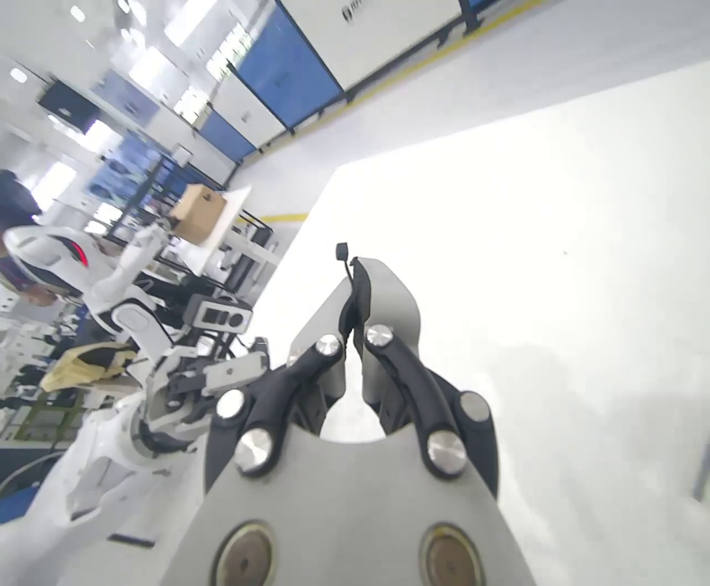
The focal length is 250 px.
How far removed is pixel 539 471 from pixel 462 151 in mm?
404

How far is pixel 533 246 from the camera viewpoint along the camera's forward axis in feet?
0.867

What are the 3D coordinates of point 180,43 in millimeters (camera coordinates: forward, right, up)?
(3512, -2728, 3318)

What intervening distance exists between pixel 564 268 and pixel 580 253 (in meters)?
0.019

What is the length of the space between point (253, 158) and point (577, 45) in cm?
452.3

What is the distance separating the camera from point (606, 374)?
190mm

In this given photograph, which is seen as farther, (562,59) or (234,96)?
(234,96)

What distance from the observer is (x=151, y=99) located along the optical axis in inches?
139.07

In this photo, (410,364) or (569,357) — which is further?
(569,357)

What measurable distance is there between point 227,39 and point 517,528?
524.8 centimetres

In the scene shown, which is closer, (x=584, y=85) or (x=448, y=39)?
(x=584, y=85)

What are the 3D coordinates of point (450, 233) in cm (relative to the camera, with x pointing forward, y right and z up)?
(34.4, 10.9, 5.8)

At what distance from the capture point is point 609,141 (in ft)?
0.859

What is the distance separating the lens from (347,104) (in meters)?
2.764

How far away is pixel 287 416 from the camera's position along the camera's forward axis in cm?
6.6

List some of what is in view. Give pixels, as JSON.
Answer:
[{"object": "zip tie", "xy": [341, 250]}]

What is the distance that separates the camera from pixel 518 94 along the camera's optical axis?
1316 mm

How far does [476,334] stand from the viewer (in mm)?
263
